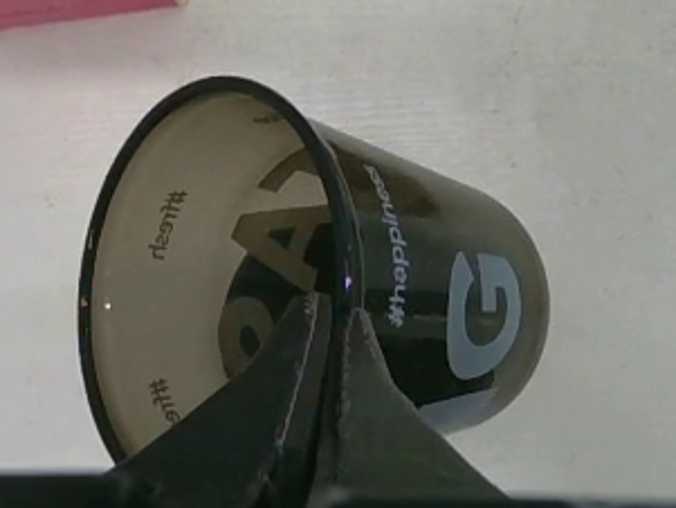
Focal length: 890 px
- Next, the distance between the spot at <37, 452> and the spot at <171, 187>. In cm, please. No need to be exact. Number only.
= 25
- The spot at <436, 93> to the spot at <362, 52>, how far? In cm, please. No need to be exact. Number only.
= 4
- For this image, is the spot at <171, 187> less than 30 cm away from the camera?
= yes
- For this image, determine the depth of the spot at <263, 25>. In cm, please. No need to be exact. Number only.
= 42
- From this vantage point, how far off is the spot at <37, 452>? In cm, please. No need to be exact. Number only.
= 41
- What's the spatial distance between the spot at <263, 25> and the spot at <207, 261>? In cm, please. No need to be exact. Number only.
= 22
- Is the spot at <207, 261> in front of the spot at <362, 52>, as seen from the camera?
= yes
